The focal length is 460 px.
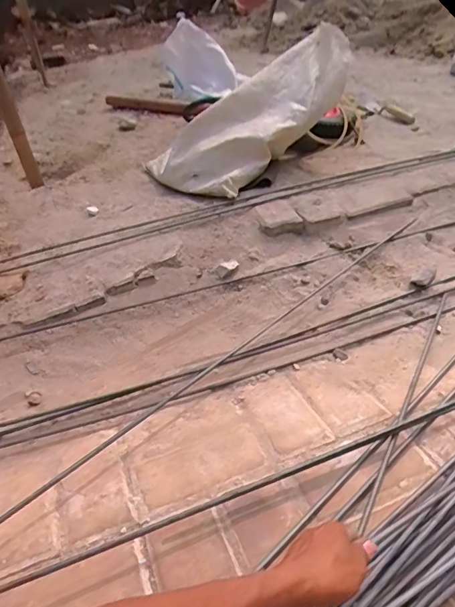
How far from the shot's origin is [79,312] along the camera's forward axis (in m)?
0.999

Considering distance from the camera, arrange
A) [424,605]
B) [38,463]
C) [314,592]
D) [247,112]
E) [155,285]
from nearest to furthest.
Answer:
[314,592], [424,605], [38,463], [155,285], [247,112]

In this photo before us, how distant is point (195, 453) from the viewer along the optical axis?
2.353 feet

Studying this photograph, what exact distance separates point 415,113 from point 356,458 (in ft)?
4.980

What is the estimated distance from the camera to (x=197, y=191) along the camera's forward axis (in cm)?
130.0

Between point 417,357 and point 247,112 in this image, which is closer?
point 417,357

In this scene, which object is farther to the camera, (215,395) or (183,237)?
(183,237)

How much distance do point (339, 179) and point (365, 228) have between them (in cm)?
20.6

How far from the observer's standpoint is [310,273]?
3.589 ft

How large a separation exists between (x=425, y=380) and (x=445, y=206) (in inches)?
26.14

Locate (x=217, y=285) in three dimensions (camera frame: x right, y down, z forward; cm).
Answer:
(-2.2, -4.1, 106.8)

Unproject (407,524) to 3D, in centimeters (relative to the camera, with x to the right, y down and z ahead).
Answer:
(22.3, 27.3, 57.3)

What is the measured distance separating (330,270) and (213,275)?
10.94 inches

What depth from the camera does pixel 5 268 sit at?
107.8cm

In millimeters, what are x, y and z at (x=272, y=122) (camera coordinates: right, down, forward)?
(130, -521, 1330)

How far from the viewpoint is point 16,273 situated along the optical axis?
106.7cm

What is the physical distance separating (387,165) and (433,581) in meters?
1.150

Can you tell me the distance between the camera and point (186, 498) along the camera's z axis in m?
0.655

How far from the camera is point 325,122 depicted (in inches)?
56.90

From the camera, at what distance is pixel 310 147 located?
1.521 meters

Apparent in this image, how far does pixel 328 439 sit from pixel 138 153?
4.135 ft

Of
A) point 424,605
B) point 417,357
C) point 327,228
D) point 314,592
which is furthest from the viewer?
point 327,228

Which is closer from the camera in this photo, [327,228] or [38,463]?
[38,463]
